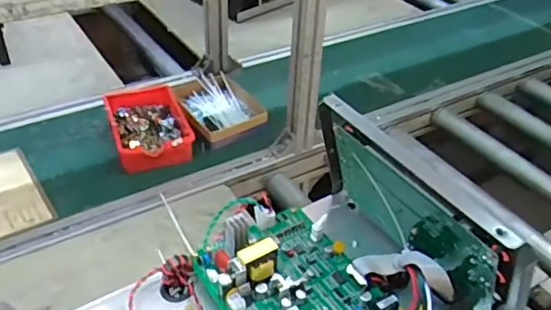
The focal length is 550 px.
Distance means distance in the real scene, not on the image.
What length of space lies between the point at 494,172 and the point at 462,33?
0.64 meters

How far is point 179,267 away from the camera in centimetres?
48.7

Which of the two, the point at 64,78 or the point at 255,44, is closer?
the point at 64,78

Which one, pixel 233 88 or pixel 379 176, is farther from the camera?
pixel 233 88

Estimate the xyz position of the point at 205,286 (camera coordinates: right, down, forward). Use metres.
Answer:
(-0.061, 0.114, 0.483)

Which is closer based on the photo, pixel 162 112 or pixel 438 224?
pixel 438 224

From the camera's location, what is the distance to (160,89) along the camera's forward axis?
113.1cm

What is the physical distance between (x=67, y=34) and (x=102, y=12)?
0.26 metres

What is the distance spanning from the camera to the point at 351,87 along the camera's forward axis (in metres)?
1.34

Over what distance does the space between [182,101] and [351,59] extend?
0.79 meters

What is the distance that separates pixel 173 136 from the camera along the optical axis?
1039mm

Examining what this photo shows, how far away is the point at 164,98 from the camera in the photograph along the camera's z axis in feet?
3.65

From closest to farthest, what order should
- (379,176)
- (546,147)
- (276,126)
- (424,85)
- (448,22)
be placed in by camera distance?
(379,176)
(276,126)
(546,147)
(424,85)
(448,22)

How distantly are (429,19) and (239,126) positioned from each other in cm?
93.8

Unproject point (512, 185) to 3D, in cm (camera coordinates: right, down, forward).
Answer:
(50.7, 6.5, 117.0)

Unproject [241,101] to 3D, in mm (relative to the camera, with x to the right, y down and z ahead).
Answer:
(-71, -111, 1149)

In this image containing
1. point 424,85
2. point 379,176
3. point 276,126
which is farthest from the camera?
point 424,85

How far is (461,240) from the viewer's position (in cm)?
42.1

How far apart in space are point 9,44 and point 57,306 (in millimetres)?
860

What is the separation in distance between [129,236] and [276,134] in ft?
1.14

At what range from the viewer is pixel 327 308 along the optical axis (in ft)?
1.52

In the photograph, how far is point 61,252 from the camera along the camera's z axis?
33.28 inches

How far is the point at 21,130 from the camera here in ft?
3.54
